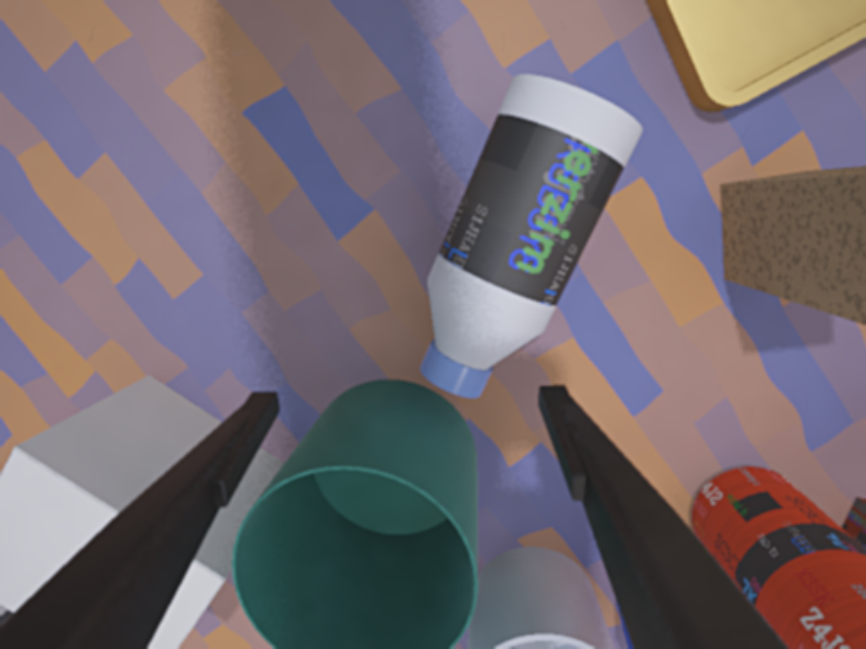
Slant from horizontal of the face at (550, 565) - 87 deg
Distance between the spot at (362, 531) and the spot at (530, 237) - 7.3in
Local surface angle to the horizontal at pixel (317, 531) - 90 deg
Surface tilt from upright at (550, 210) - 80 deg
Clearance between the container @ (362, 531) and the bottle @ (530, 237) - 0.7in
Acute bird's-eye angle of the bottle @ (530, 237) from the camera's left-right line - 67 deg
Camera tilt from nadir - 14 deg
